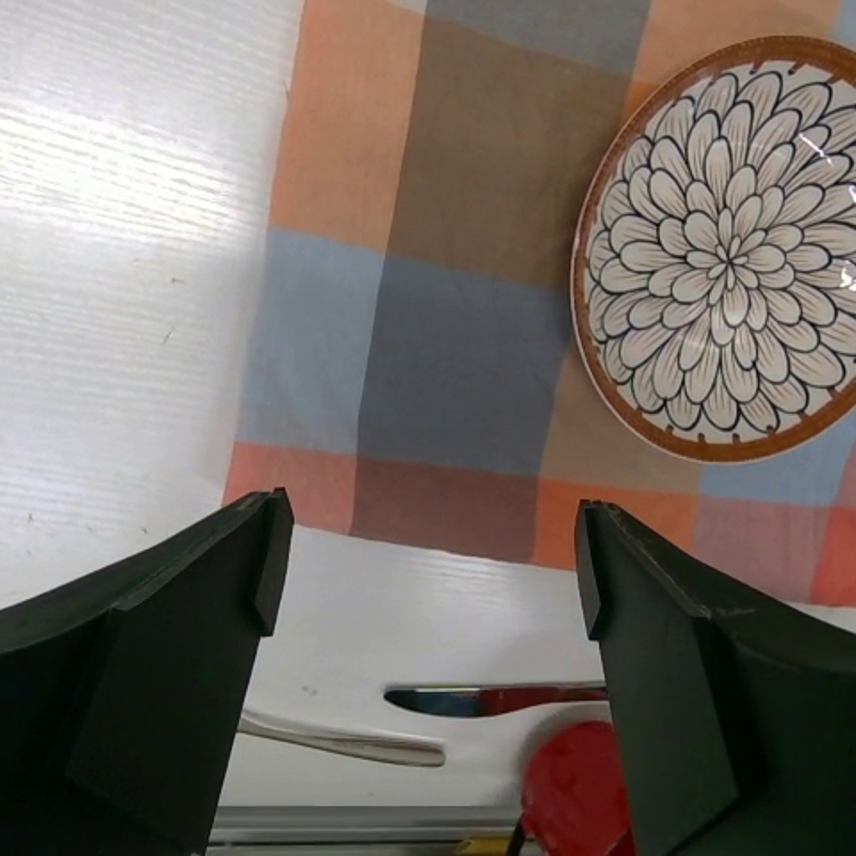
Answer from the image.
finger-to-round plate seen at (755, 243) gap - 299 mm.
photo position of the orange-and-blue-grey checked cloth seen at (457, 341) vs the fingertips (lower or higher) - Higher.
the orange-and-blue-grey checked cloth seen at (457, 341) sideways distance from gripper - Right 5 mm.
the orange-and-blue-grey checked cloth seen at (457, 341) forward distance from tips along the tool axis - 176 mm.
